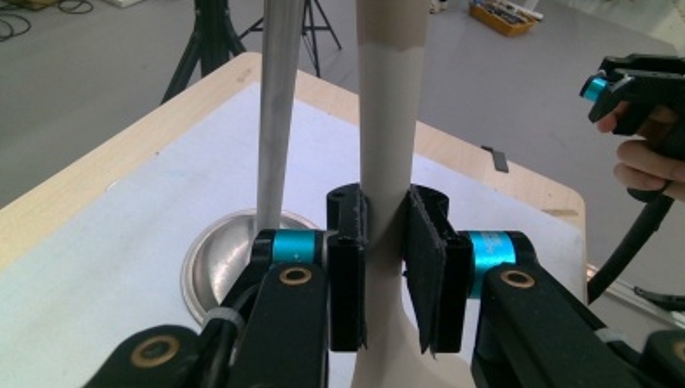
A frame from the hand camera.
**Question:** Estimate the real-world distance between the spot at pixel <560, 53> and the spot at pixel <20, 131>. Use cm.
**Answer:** Approx. 297.1 cm.

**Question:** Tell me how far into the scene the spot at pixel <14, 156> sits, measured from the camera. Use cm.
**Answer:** Approx. 115.7 cm.

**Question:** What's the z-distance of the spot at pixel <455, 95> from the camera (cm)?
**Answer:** Approx. 193.0 cm.

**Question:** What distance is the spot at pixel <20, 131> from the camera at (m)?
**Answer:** Approx. 1.220 m.

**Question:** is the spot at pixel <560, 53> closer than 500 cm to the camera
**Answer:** Yes.

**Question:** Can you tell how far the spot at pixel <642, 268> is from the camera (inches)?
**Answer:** Approx. 57.8 in.

